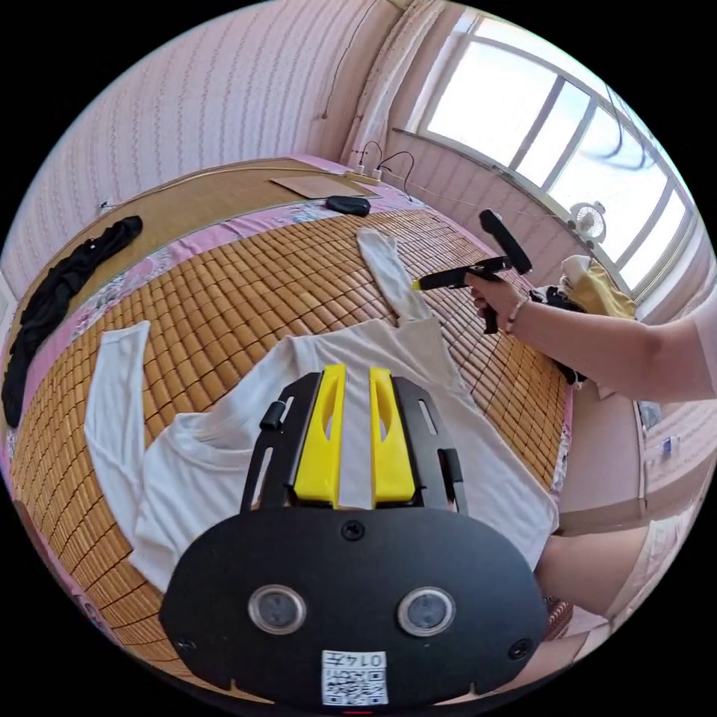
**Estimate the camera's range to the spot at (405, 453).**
7.4 cm

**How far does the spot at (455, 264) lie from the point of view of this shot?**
57.4 cm

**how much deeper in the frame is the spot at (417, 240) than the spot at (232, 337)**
31.7 cm

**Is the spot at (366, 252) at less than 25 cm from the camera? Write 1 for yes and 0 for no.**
0

